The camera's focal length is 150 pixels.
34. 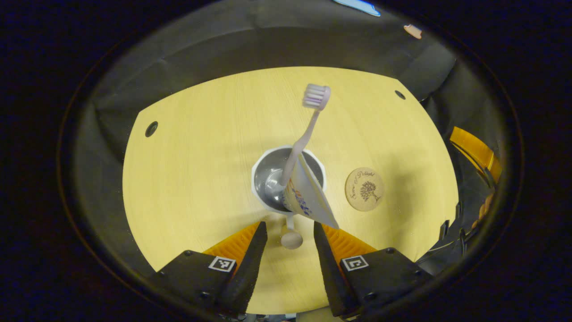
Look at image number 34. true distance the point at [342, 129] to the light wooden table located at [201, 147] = 13 inches
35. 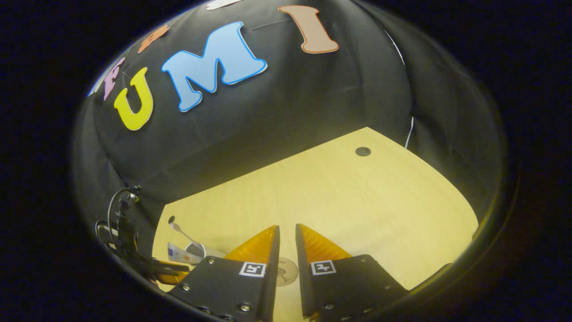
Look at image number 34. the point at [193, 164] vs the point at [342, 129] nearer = the point at [193, 164]
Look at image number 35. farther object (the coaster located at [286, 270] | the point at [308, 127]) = the point at [308, 127]
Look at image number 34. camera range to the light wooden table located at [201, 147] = 11 inches
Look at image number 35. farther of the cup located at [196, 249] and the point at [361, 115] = the point at [361, 115]
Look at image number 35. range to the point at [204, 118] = 16 inches
